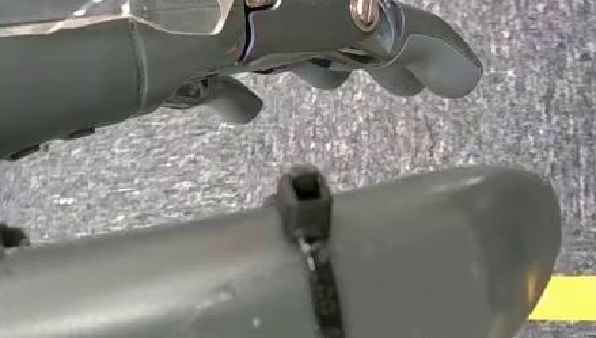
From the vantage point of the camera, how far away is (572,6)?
617mm

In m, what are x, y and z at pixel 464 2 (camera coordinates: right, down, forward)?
(0.191, -0.189, 0.681)

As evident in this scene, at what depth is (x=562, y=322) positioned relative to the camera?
0.559m

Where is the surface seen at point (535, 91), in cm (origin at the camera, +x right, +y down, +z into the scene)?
(25.2, -8.1, 61.9)

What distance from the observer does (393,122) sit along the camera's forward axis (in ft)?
2.293

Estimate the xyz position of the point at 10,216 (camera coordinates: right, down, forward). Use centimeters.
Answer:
(-51.1, 8.7, 105.8)

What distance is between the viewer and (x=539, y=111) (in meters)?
0.613

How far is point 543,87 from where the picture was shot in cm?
61.6

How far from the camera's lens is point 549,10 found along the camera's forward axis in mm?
629

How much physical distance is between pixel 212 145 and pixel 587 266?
1.675 feet

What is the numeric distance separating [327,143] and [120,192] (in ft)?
1.205

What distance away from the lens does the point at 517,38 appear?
640mm

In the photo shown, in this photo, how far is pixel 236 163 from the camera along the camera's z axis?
812 millimetres

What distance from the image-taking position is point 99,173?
3.128 ft
